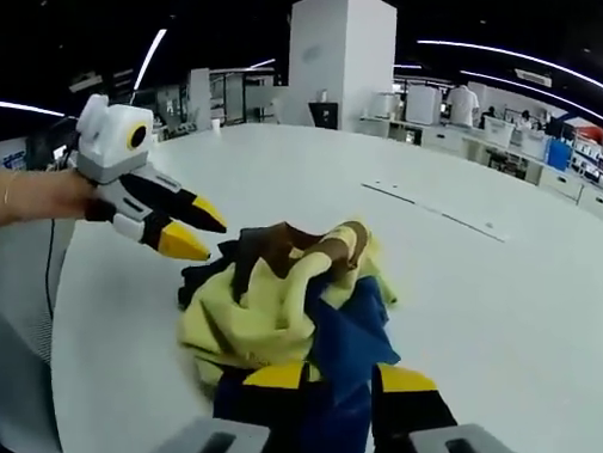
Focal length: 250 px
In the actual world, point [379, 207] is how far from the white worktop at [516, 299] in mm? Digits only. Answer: 258
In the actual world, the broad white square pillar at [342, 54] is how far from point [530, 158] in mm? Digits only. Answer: 2208
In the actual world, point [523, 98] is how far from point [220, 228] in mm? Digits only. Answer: 6720
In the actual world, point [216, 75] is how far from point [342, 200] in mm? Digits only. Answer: 6591
